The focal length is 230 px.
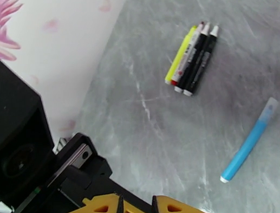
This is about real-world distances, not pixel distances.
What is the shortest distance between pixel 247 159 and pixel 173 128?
0.494ft

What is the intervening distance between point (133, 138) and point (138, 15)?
0.322m

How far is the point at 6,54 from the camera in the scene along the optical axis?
0.556 meters

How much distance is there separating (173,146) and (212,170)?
8.9 cm

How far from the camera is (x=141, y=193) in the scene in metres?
0.414

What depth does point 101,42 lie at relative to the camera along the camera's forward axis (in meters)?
0.707

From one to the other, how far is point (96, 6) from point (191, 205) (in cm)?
61.1

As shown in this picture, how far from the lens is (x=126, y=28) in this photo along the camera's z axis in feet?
1.959

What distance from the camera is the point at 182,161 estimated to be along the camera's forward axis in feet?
1.207

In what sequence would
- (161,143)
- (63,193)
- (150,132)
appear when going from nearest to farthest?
(63,193)
(161,143)
(150,132)

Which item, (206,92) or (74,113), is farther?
(74,113)

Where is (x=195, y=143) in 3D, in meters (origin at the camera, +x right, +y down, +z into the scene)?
(0.089, 0.060, 0.358)

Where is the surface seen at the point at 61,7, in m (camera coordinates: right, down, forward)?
(-0.231, -0.288, 0.602)

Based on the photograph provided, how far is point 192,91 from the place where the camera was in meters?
0.381

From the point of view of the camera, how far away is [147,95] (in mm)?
471

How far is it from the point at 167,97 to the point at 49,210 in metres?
0.336

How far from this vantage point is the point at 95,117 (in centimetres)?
59.9

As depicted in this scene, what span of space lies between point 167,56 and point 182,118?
138 millimetres

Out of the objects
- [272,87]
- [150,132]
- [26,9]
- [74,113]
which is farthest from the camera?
[74,113]

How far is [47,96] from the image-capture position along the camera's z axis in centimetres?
66.4

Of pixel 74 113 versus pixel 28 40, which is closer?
pixel 28 40

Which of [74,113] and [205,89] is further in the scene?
[74,113]

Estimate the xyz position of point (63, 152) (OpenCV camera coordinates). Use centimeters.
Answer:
(-5.1, 3.2, 14.5)
